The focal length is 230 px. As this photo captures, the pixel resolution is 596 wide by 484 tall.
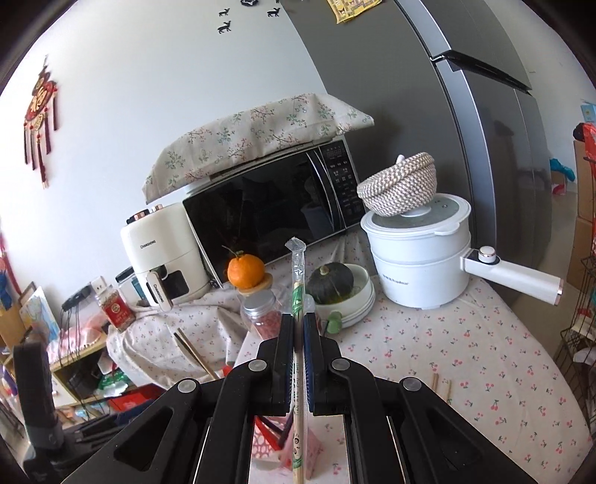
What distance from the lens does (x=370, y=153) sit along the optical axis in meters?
0.732

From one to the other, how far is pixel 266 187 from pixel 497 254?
0.601 meters

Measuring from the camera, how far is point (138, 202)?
719 millimetres

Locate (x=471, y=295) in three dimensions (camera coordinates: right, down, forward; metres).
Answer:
(0.357, 0.070, 0.375)

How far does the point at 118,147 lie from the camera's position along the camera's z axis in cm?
62.4

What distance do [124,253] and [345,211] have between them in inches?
34.27

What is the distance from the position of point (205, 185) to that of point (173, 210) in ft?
0.501

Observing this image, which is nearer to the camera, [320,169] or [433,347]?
[433,347]

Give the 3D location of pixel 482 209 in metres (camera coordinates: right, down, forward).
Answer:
(0.433, -0.123, 0.406)

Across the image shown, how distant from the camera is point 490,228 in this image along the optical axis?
1.318ft

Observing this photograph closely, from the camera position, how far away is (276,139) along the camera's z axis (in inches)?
19.25

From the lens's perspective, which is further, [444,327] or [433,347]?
[444,327]

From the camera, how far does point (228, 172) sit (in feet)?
1.653

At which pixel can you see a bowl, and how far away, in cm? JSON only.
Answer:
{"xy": [355, 305], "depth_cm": 42.3}

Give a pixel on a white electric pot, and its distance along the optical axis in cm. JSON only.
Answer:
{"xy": [421, 253], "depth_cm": 34.7}

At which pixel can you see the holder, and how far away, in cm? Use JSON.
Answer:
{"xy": [272, 443], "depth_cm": 21.5}

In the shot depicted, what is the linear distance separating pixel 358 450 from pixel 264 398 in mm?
36

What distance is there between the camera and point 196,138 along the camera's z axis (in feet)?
1.430

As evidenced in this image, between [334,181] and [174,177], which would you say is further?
[334,181]

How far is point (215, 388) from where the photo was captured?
0.226ft
